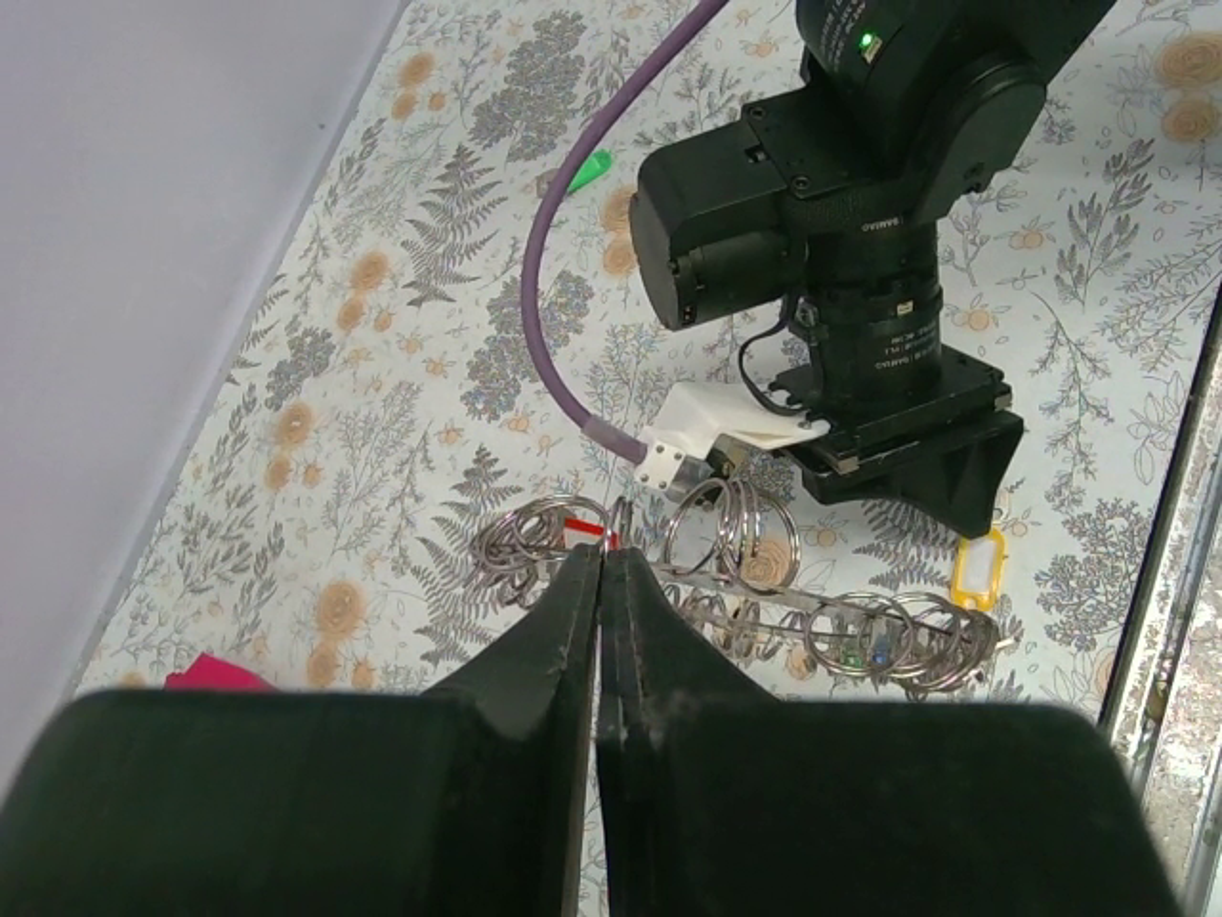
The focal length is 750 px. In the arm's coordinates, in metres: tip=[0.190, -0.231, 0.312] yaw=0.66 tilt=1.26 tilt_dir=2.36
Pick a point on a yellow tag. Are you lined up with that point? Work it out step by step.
Yellow tag: at (982, 558)
Going straight down, the gripper lands at: (808, 680)
Gap right in the picture ≈ 0.097 m
Gap up in the picture ≈ 0.059 m
Picture right, in the arm's axes = (cos(yaw), sin(yaw)) = (cos(0.66), sin(0.66)) = (0.790, 0.613)
Picture up, in the arm's axes = (-sin(yaw), cos(yaw)) = (-0.613, 0.790)
Move = gap right · picture right + gap up · picture up = 0.097 · (0.790, 0.613) + 0.059 · (-0.613, 0.790) = (0.040, 0.106) m
New position = tip + move = (0.190, -0.231) + (0.040, 0.106) = (0.230, -0.125) m
Distance to move = √(0.040² + 0.106²) = 0.113 m
Lined up (within 0.02 m)? 0.113 ≥ 0.02, so no
